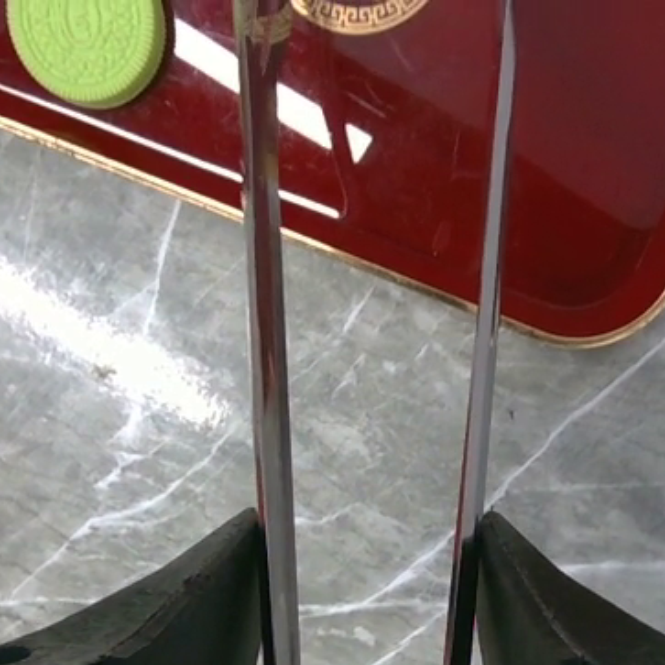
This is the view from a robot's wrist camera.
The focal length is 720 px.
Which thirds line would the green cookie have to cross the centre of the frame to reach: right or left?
right
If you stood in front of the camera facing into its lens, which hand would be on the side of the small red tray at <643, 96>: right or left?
left
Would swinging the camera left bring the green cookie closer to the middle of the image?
yes
